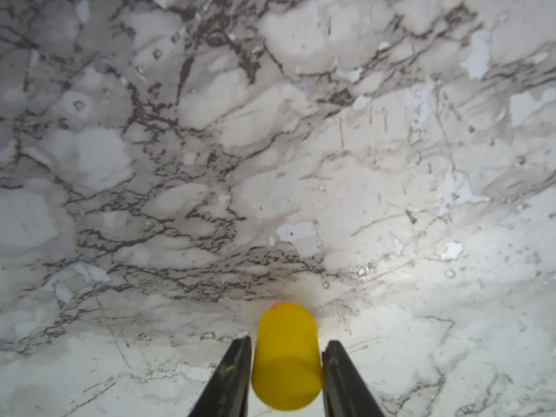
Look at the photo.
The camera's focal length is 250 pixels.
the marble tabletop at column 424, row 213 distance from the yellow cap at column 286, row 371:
0.072 m
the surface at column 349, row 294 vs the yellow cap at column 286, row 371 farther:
the surface at column 349, row 294
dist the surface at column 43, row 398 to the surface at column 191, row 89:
0.162 m
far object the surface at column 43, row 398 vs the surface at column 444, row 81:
the surface at column 43, row 398
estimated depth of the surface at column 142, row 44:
0.084 m
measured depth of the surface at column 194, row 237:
0.101 m
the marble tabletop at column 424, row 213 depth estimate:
0.092 m
